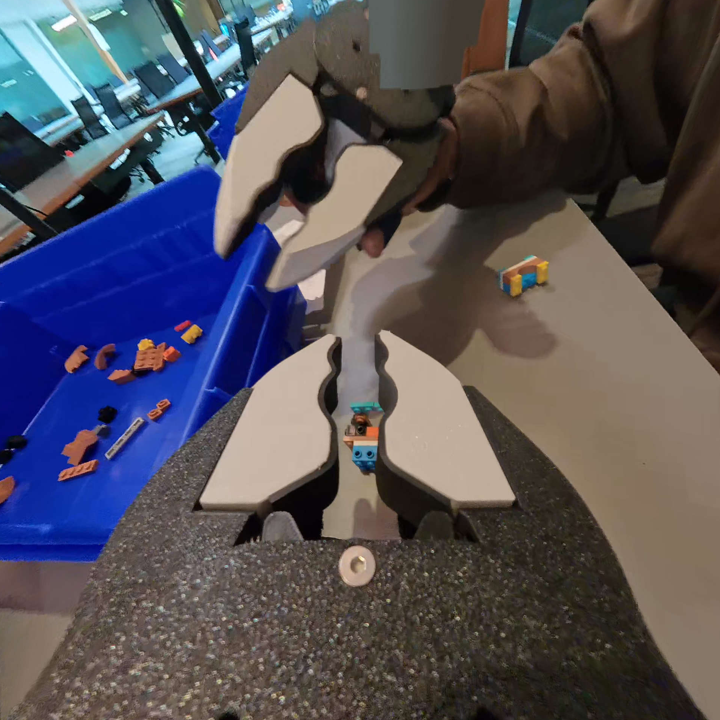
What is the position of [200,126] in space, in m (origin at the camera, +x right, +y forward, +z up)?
(-1.748, 3.319, 2.558)

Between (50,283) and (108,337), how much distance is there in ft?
0.22

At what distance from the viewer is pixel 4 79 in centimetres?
438.5

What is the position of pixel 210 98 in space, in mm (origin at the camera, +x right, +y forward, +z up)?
(-551, 1119, 966)

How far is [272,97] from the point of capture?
14.4 cm

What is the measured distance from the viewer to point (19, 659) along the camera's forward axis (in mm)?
197

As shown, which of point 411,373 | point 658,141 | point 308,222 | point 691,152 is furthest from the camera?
point 658,141

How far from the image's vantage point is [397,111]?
0.15 metres

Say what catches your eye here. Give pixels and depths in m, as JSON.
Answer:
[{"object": "small brick build", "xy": [361, 438], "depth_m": 0.201}, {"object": "grey table", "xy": [586, 408], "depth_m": 0.189}, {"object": "bin", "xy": [116, 252], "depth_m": 0.244}]

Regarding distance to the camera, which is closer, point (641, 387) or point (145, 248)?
point (641, 387)

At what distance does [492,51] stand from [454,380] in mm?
1672

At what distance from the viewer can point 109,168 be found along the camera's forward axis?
191.6 centimetres

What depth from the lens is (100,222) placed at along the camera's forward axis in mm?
226

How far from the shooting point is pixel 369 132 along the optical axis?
0.16 meters

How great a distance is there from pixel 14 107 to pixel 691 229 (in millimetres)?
7661

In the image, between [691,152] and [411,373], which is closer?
[411,373]

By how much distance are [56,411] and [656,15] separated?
0.57 m

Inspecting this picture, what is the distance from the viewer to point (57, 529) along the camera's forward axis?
94 millimetres
